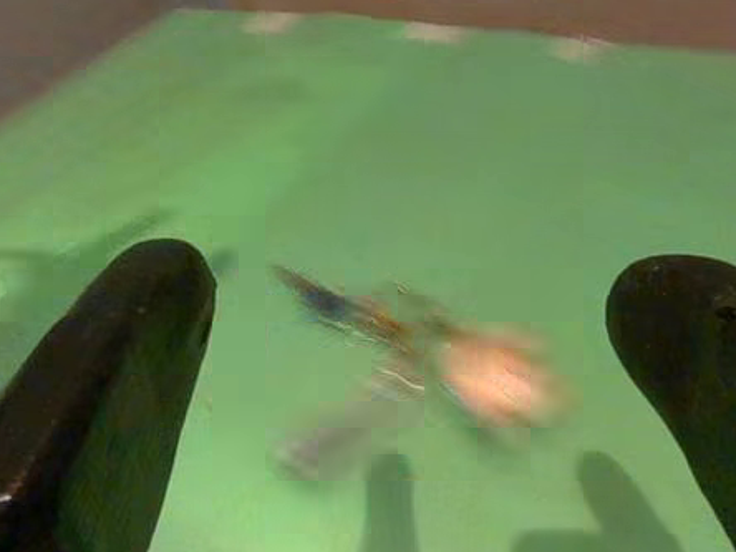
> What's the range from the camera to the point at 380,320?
Roughly 301 mm
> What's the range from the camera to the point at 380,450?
Roughly 258 mm
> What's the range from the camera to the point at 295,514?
Roughly 246 mm
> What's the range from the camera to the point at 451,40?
Roughly 486 mm
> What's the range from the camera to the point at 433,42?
Roughly 487 mm
